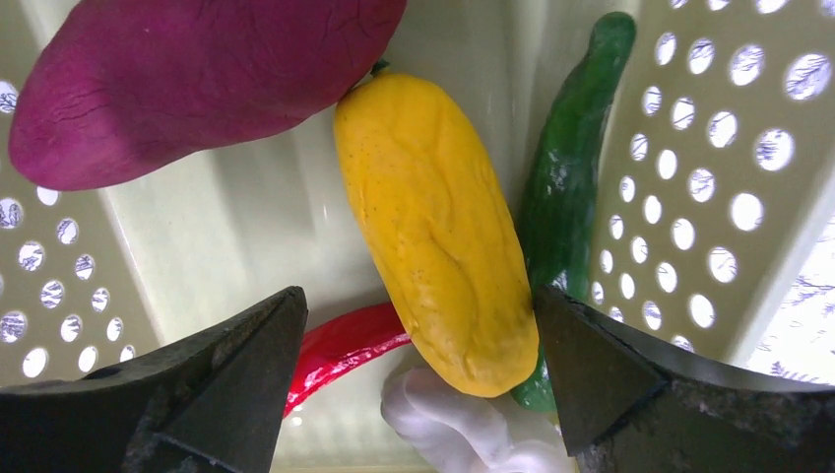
How far is the green pepper seen at (571, 187) laterally from where the fingertips are (inches)? Reply in plain English.
Relative to the jaws, the side-to-side position of the green pepper seen at (571, 187) is 2.1 inches to the right.
How far is the red chili seen at (345, 345) laterally from where the fingertips are (inches)? Reply in plain English.
Relative to the jaws, the side-to-side position of the red chili seen at (345, 345) is 1.2 inches to the left.
Would the green pepper seen at (571, 187) remain out ahead of the end effector after it moves 2.3 inches forward? Answer yes or no.
No
